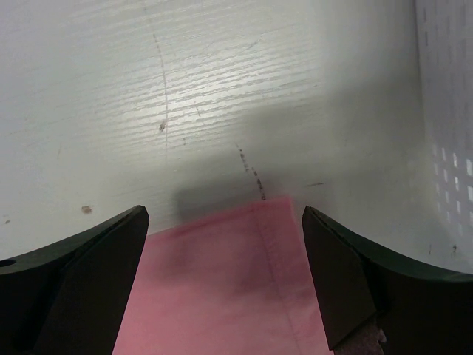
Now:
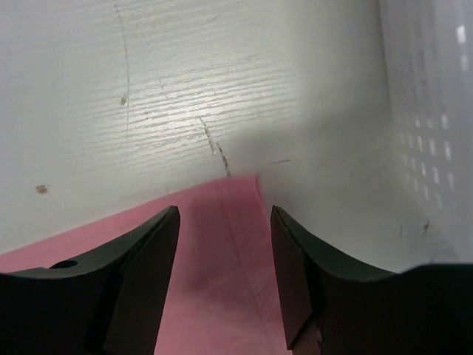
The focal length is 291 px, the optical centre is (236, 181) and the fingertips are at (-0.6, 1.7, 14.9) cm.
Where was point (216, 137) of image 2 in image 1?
[251, 162]
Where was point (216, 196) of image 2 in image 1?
[252, 218]
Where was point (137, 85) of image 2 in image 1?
[175, 112]
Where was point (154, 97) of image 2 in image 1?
[191, 123]
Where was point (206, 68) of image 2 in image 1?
[242, 95]
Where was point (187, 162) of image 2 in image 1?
[223, 185]
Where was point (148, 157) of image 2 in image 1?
[186, 181]
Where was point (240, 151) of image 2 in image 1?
[274, 175]
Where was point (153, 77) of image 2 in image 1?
[190, 104]
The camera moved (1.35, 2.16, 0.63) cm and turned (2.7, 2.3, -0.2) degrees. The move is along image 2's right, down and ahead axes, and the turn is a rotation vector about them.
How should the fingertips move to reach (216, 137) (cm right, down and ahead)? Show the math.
In image 1: (251, 162)
Lens distortion: small
With the camera's turn undone = (251, 162) rotated by (-2.7, -2.3, 0.2) degrees = (239, 176)
Shift in y = 176 − 137 = 39 px
Pixels from centre = 176 − 181 = -5 px
Depth = (focal length × move down − pixels from centre × move ahead) ÷ shift = (291 × 2.16 − (-5) × 0.63) ÷ 39 = (628.56 − (-3.15)) ÷ 39 = 631.71 ÷ 39 = 16.2 cm
Right of the camera = (x − centre x) × depth ÷ focal length = (216 − 236) × 16.2 ÷ 291 = -1.1 cm
Down from the camera = (y − centre y) × depth ÷ focal length = (137 − 181) × 16.2 ÷ 291 = -2.4 cm
From the fingertips = (right, down, depth) − fingertips = (-1.1, -2.4, 16.2) − (-0.6, 1.7, 14.9) = (-0.5, -4.1, 1.3) cm
Would the fingertips close on that exact spot? no
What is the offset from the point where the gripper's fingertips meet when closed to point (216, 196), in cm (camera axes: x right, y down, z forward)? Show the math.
In image 1: (252, 218)
Lens distortion: small
With the camera's turn undone = (252, 218) rotated by (-2.7, -2.3, 0.2) degrees = (240, 232)
Shift in y = 232 − 196 = 36 px
Pixels from centre = 232 − 181 = 51 px
Depth = (focal length × move down − pixels from centre × move ahead) ÷ shift = (291 × 2.16 − 51 × 0.63) ÷ 36 = (628.56 − 32.13) ÷ 36 = 596.43 ÷ 36 = 16.6 cm
Right of the camera = (x − centre x) × depth ÷ focal length = (216 − 236) × 16.6 ÷ 291 = -1.1 cm
Down from the camera = (y − centre y) × depth ÷ focal length = (196 − 181) × 16.6 ÷ 291 = 0.9 cm
From the fingertips = (right, down, depth) − fingertips = (-1.1, 0.9, 16.6) − (-0.6, 1.7, 14.9) = (-0.5, -0.8, 1.7) cm
Would the fingertips close on that exact spot? no
